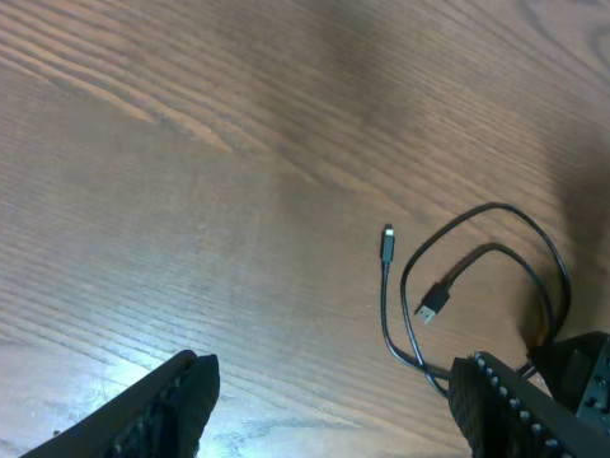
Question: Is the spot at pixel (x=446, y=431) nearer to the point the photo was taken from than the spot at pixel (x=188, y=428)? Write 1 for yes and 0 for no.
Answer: 0

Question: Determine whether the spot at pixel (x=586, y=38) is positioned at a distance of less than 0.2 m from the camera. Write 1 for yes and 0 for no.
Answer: 0

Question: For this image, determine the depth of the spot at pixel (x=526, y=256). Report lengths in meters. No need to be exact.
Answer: 0.37 m

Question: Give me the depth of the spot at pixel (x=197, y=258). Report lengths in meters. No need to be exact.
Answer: 0.33 m

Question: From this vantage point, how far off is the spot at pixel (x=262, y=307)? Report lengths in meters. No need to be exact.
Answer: 0.33 m

